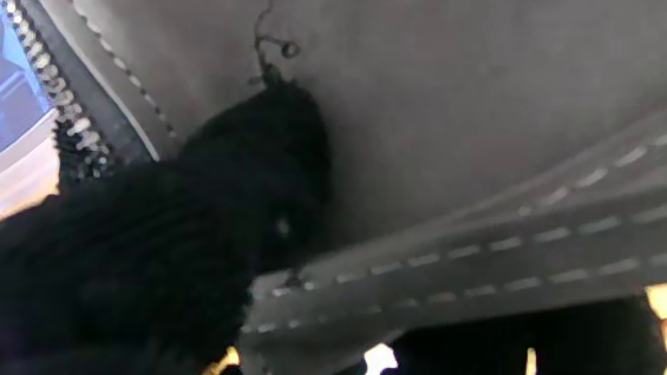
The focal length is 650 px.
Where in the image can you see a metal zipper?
(7, 10)

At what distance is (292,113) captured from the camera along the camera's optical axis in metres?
0.12

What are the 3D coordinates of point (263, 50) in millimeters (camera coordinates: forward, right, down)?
(124, -14, -26)

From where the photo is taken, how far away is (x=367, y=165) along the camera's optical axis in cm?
12.0

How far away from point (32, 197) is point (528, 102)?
0.55 meters

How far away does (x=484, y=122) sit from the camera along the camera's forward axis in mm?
114

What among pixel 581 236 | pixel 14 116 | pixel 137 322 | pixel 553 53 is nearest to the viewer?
pixel 137 322

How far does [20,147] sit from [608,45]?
0.59m

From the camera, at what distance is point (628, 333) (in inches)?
4.78

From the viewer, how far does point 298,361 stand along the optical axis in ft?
0.35

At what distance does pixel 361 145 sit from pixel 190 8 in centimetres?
4.3

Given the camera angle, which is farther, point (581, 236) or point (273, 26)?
point (273, 26)

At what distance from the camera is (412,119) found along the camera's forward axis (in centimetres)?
11.7

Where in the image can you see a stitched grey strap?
(627, 217)

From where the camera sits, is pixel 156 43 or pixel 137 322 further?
pixel 156 43

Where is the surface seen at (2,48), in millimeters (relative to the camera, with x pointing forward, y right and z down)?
(640, -353, -149)

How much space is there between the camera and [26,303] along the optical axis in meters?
0.06

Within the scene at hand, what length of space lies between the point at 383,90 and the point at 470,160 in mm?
20

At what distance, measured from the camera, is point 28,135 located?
59.3cm
